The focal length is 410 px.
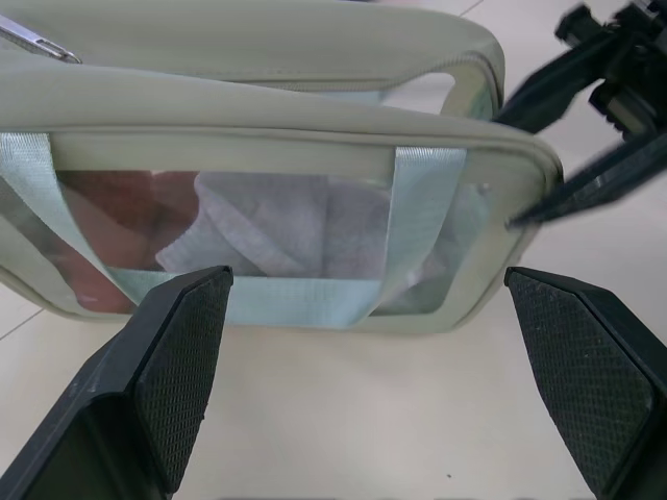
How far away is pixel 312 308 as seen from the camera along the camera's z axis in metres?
0.199

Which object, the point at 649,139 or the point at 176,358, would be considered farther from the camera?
the point at 649,139

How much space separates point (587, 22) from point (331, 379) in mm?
204

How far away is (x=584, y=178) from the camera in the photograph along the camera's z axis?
140 mm

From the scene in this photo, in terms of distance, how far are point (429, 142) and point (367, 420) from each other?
155 mm

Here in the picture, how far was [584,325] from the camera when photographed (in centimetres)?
7.2

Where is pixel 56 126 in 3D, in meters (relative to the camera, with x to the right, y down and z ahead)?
(-0.081, -0.037, 0.119)

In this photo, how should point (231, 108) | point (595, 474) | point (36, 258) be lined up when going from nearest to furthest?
point (595, 474), point (231, 108), point (36, 258)

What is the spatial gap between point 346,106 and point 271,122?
2.3 cm

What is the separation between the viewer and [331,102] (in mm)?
124

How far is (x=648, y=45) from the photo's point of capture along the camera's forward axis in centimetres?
14.6

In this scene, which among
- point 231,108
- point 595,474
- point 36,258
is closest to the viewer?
point 595,474

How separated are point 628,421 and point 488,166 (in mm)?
94

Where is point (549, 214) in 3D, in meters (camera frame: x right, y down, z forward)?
(0.078, -0.014, 0.148)

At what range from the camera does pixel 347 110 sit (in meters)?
0.123

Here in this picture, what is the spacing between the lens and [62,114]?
0.389 feet

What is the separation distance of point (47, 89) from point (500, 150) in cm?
13.8

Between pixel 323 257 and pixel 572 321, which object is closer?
pixel 572 321

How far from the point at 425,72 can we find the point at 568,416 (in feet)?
0.468

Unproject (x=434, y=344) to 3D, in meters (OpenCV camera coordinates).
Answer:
(0.058, 0.054, 0.239)

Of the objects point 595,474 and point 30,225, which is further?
point 30,225

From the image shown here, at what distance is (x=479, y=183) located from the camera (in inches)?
5.72

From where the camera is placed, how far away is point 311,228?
0.187m
